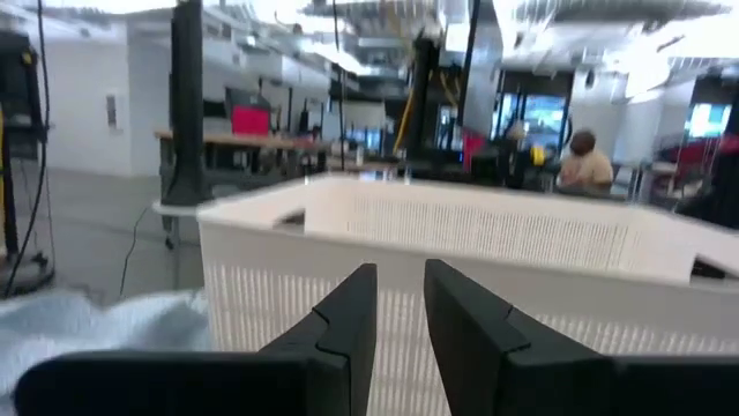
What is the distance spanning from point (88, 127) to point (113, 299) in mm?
3661

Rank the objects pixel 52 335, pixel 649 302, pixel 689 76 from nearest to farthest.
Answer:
pixel 649 302
pixel 52 335
pixel 689 76

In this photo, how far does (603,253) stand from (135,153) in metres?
5.434

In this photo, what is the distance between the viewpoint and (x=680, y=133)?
4395 mm

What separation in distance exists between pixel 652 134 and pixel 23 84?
6.103 metres

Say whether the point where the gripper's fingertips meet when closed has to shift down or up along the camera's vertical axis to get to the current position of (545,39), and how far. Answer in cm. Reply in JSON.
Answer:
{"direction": "up", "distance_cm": 214.0}

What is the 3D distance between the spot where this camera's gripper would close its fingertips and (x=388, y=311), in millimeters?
86

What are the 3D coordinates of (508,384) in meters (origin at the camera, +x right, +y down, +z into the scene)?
(0.022, 0.027, 0.059)

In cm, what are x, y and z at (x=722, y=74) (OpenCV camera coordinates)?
(406.5, -159.6, 431.4)

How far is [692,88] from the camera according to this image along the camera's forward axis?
436.3 cm

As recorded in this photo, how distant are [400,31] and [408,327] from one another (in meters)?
4.992

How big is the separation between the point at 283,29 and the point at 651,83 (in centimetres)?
460.2

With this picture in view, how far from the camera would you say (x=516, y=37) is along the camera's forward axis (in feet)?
15.140

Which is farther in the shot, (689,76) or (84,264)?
(689,76)

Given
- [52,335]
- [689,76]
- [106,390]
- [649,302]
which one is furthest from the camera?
[689,76]

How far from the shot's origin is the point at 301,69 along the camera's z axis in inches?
185.91

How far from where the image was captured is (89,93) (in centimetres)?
452.5

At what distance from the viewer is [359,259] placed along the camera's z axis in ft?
0.607

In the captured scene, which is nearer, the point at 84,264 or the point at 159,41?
the point at 84,264

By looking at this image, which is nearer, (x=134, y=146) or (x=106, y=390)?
(x=106, y=390)

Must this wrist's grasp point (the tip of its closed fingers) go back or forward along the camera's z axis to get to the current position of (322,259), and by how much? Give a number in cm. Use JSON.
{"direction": "forward", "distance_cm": 8.0}

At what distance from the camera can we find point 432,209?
0.463m

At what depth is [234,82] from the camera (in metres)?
4.550

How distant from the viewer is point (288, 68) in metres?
4.684

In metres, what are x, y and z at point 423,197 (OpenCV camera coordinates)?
(0.062, -0.018, 0.463)

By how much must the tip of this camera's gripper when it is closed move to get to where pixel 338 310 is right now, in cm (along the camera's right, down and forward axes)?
(-1.7, 0.0, -3.8)

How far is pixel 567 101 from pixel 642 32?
43.94 inches
